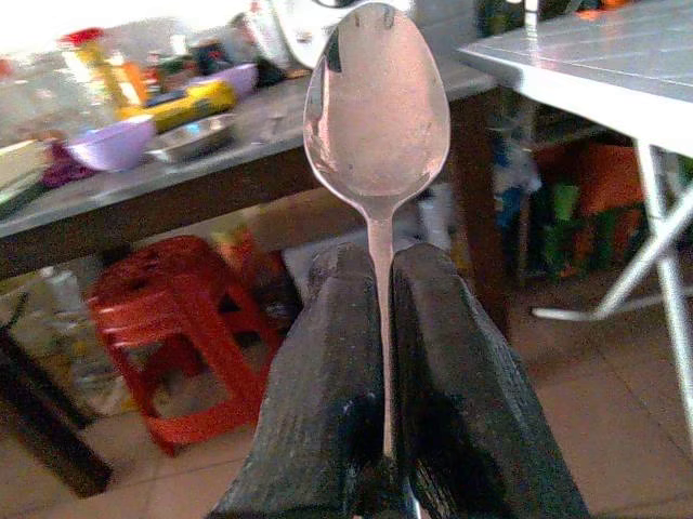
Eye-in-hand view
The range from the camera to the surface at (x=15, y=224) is 69 cm.
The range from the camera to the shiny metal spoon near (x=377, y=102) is 12 cm.
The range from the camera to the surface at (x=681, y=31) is 53 cm.
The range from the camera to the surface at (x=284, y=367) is 6 cm.
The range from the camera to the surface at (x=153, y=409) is 110 cm.
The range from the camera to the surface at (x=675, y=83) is 40 cm.
